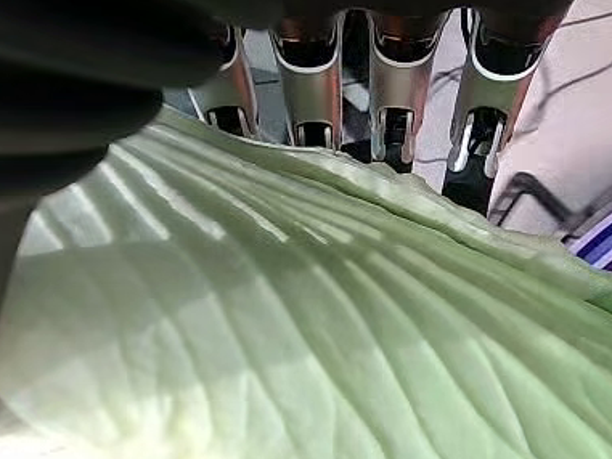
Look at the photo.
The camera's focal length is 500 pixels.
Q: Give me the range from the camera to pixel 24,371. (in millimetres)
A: 82 mm
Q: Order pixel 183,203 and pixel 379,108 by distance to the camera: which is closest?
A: Pixel 183,203
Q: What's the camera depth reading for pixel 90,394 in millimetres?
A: 80 mm
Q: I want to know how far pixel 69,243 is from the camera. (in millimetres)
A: 90 mm
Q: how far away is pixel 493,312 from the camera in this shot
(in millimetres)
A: 82 mm
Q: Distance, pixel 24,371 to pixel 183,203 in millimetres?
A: 37 mm
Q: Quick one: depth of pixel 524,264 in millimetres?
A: 95 mm
